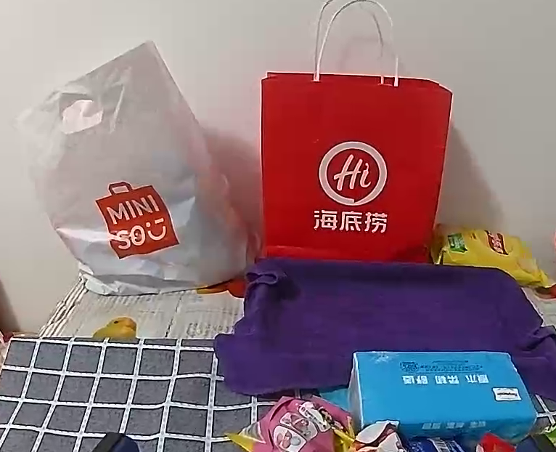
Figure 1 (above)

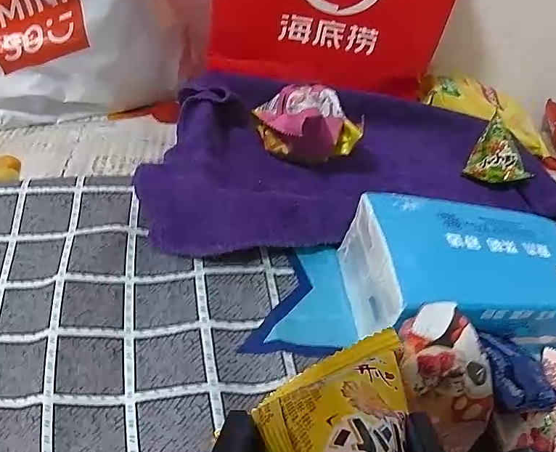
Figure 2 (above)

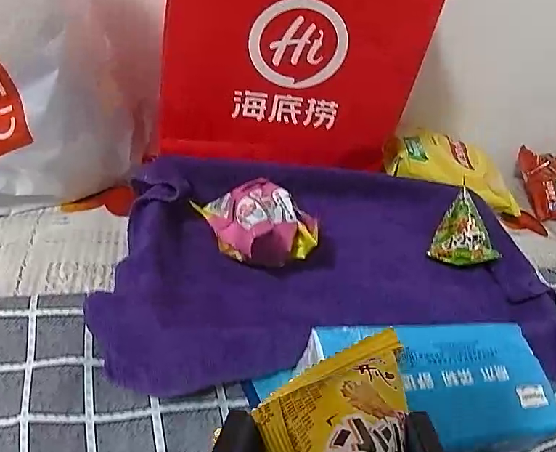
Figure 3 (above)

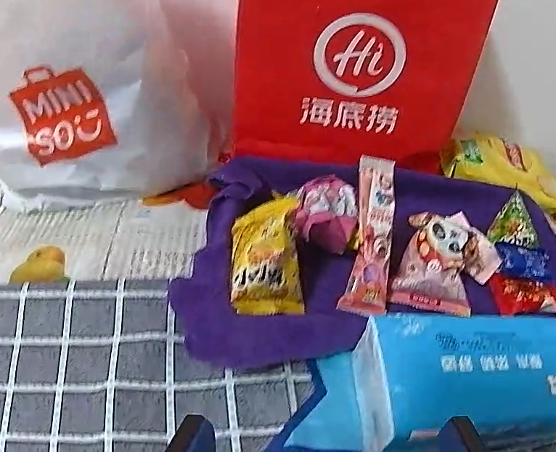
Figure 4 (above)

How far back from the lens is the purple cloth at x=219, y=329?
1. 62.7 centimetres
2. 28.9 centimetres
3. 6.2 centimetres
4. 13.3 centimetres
2. 28.9 centimetres

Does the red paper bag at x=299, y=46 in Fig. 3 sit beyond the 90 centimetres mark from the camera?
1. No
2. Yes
1. No

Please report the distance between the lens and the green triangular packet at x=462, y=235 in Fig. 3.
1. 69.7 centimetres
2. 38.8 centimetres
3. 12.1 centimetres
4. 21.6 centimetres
2. 38.8 centimetres

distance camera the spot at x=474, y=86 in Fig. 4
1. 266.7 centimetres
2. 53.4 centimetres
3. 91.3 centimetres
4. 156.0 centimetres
2. 53.4 centimetres

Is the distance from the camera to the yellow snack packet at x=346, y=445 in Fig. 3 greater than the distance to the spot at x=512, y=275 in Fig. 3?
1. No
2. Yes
1. No

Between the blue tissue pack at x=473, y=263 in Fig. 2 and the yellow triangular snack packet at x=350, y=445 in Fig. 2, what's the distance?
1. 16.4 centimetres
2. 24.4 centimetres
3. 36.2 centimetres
1. 16.4 centimetres

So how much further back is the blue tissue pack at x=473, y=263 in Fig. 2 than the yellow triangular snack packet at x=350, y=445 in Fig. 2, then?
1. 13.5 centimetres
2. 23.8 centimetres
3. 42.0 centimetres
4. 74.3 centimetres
1. 13.5 centimetres

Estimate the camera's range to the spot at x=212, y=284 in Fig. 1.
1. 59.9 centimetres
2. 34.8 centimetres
1. 59.9 centimetres

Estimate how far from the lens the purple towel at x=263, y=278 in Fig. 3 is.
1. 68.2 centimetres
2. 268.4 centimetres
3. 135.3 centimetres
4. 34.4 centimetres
4. 34.4 centimetres

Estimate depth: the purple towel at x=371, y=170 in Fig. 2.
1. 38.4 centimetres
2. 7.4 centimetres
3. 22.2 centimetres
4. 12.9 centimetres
1. 38.4 centimetres

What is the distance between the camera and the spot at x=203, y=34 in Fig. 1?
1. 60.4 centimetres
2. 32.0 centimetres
1. 60.4 centimetres

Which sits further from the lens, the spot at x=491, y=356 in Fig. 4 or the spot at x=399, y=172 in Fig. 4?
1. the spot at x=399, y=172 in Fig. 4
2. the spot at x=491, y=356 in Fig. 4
1. the spot at x=399, y=172 in Fig. 4

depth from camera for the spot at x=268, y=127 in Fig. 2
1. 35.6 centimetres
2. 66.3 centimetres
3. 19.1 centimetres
1. 35.6 centimetres

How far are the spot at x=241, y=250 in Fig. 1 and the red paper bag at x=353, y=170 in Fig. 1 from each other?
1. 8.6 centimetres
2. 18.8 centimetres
2. 18.8 centimetres

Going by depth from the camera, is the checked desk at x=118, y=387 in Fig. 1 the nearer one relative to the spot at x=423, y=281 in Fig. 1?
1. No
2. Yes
2. Yes

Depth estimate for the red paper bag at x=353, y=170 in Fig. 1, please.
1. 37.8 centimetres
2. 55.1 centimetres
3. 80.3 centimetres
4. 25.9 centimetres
2. 55.1 centimetres

